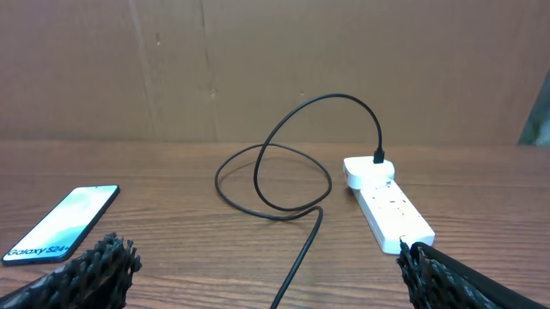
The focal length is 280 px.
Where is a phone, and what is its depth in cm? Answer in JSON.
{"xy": [59, 225], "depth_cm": 37.8}
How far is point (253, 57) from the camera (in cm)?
55.8
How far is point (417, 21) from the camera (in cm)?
50.1
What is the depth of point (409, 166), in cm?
51.5
